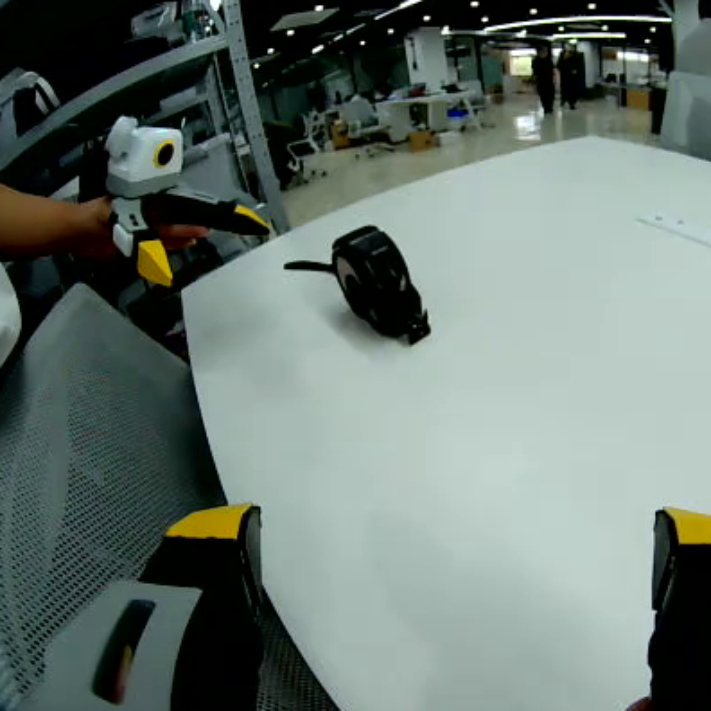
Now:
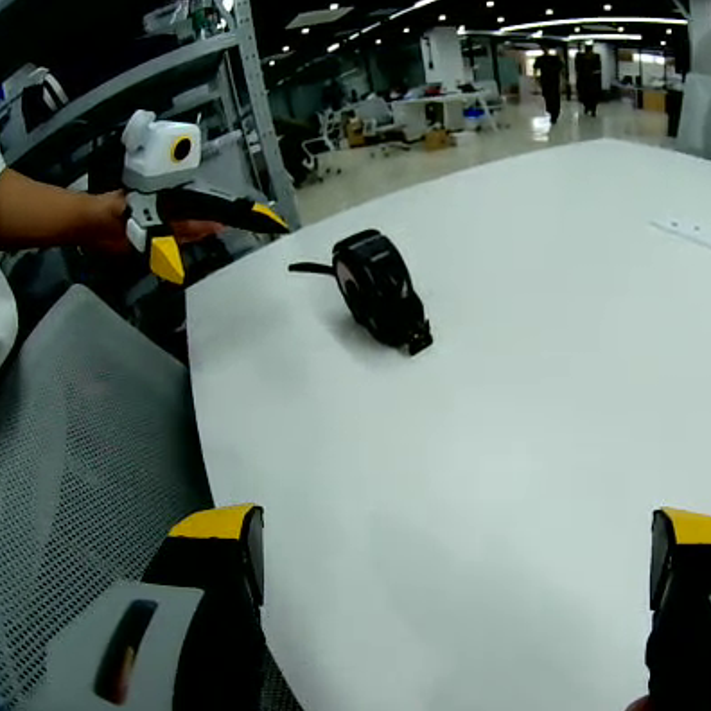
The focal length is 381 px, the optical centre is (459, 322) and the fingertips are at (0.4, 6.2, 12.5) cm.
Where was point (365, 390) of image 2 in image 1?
[363, 386]
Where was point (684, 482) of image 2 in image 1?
[680, 478]
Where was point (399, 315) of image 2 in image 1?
[398, 307]
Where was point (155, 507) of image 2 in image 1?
[160, 502]
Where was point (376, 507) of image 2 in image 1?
[375, 505]
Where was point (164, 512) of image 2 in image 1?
[170, 507]
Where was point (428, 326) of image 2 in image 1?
[426, 317]
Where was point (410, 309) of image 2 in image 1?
[408, 301]
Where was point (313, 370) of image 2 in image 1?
[311, 366]
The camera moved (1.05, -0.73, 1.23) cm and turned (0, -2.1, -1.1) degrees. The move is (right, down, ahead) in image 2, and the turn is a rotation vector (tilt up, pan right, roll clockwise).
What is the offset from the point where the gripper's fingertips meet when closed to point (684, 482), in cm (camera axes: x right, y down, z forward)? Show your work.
Same point in image 1: (680, 478)
Lens distortion: too large to triangulate
Estimated depth ~ 17.7 cm
Right of the camera ~ 13.0 cm
Down from the camera ~ 9.2 cm
Offset = (right, down, depth) - fingertips = (13.0, 9.2, 17.7) - (0.4, 6.2, 12.5) = (12.6, 3.0, 5.2) cm
Between the fingers? no
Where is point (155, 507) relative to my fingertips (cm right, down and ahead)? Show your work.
Same point in image 1: (160, 502)
Lens distortion: too large to triangulate
Estimated depth ~ 18.3 cm
Right of the camera ~ -21.8 cm
Down from the camera ~ 13.3 cm
Offset = (right, down, depth) - fingertips = (-21.8, 13.3, 18.3) - (0.4, 6.2, 12.5) = (-22.2, 7.1, 5.8) cm
Between the fingers? no
